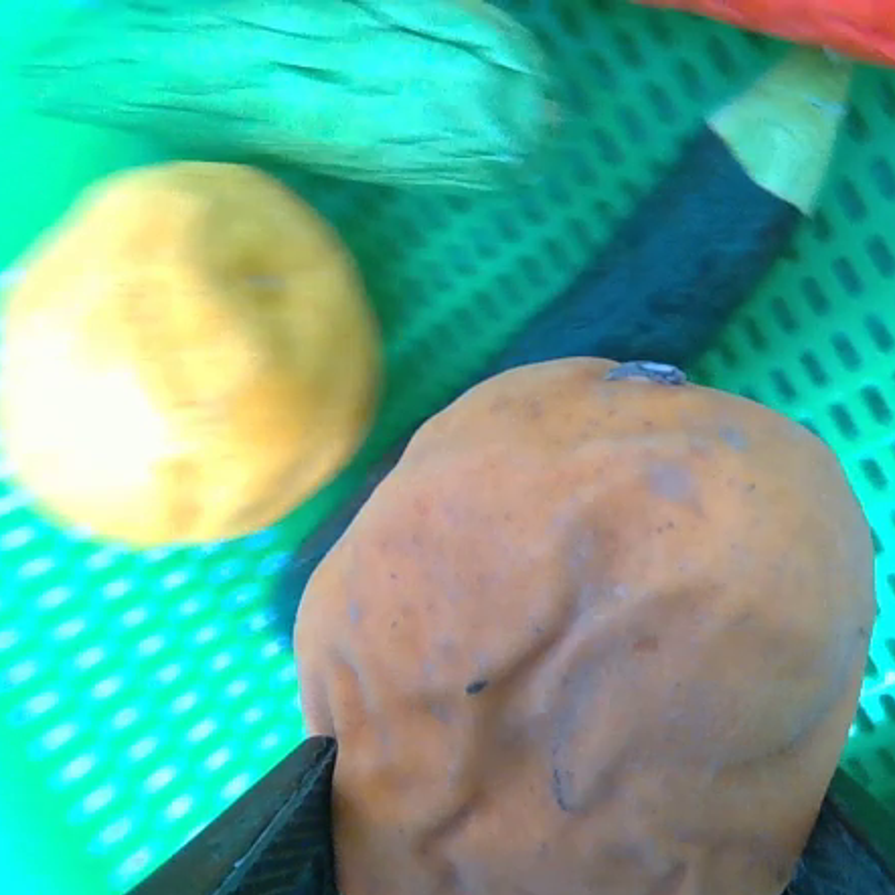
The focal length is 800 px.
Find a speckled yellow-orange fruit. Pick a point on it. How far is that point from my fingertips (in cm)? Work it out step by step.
Where the fingertips would meet: pixel (553, 776), depth: about 9.5 cm
Speckled yellow-orange fruit: pixel (189, 369), depth: about 12.8 cm
Forward = object depth - fingertip depth = 12.8 - 9.5 = 3.3 cm
Right of the fingertips: about -5.8 cm
Down from the fingertips: about -5.4 cm
Total distance = sqrt(forward^2 + right^2 + down^2) = sqrt(3.3^2 + (-5.8)^2 + (-5.4)^2) = 8.6 cm
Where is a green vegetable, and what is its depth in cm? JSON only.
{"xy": [399, 92], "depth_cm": 13.1}
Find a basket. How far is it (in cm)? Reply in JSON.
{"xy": [94, 693], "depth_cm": 15.9}
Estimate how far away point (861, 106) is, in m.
0.140
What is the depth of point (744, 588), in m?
0.072
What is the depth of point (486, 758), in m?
0.075
